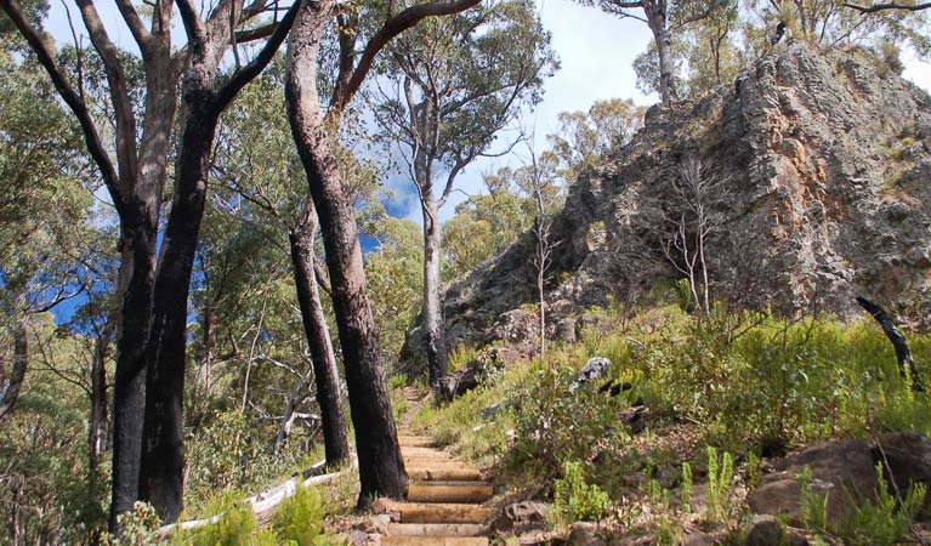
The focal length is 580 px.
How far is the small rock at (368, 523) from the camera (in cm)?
457.0
